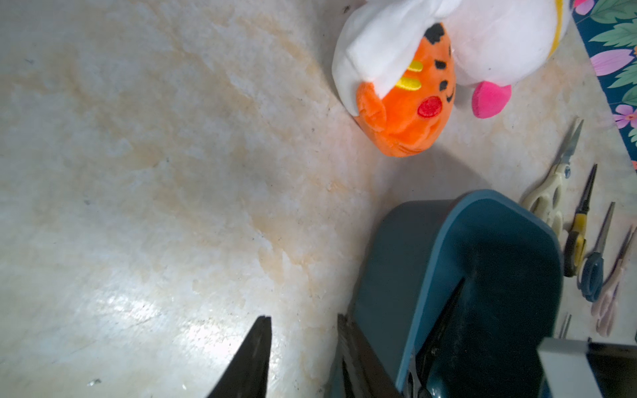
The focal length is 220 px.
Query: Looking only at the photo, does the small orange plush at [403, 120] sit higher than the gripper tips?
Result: Yes.
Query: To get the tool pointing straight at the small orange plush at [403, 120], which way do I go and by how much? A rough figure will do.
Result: Slide 6 cm right and 7 cm up.
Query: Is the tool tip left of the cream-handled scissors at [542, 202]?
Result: Yes
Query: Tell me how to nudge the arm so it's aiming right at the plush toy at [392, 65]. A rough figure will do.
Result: You'd go 4 cm right and 9 cm up.
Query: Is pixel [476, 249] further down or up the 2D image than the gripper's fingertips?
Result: Pixel [476, 249] is further up in the 2D image.
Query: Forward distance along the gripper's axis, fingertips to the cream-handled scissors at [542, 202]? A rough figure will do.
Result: 19 cm ahead.
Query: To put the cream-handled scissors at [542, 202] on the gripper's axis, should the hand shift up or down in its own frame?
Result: The gripper should go down.
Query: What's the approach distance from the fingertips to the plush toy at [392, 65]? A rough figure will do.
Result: About 7 cm.
